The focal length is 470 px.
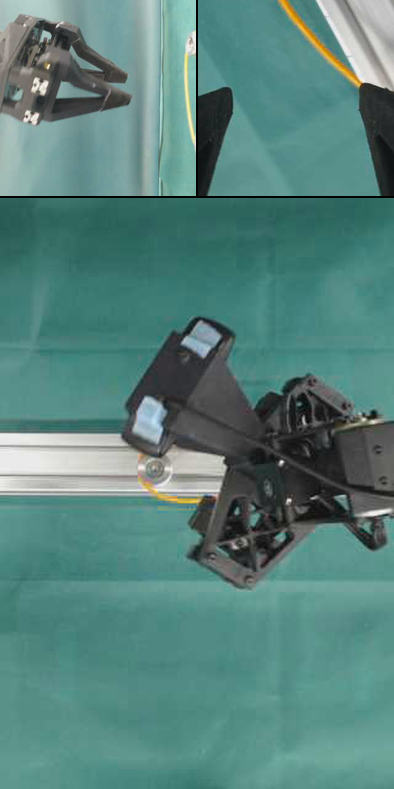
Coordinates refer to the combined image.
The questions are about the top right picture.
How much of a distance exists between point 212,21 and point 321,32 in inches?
3.02

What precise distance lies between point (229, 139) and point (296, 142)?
50mm

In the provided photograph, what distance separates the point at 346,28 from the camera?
299 mm

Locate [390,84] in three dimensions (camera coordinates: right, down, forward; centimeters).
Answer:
(6.2, -0.9, 30.8)

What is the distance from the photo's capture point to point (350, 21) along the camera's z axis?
0.30 m

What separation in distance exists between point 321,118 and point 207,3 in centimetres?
11.7

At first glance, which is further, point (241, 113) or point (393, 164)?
point (241, 113)

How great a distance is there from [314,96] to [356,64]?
0.05m

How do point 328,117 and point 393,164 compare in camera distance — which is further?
point 328,117

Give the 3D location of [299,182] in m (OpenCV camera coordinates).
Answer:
(0.003, 0.064, 0.358)

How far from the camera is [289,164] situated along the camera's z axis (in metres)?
0.35

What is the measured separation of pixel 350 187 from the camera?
35.8 centimetres

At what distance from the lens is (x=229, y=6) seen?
1.061 feet

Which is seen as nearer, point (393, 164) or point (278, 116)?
point (393, 164)

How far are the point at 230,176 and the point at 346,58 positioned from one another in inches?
4.95

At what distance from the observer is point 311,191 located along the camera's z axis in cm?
35.9

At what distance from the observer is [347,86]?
1.104 feet

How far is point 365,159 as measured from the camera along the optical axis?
351 mm

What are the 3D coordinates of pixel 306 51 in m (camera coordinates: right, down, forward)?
(0.007, -0.033, 0.331)

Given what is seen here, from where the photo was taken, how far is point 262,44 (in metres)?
0.33

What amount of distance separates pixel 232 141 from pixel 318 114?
0.07 m
